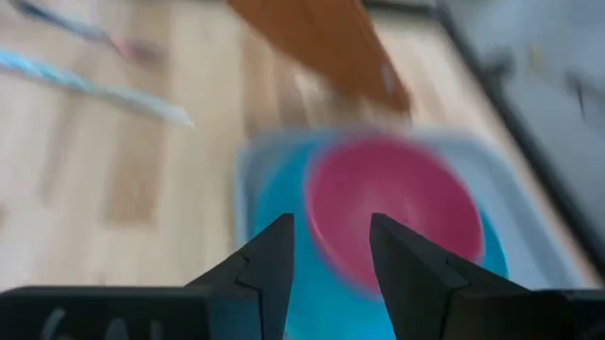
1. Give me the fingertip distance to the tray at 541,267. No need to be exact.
The straight-line distance between the gripper tips and the tray at 541,267 is 37 cm.
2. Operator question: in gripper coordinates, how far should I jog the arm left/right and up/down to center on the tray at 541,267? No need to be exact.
To center the tray at 541,267 on the tool axis, the gripper moves 26 cm right and 17 cm down.
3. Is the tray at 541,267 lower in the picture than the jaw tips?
Yes.
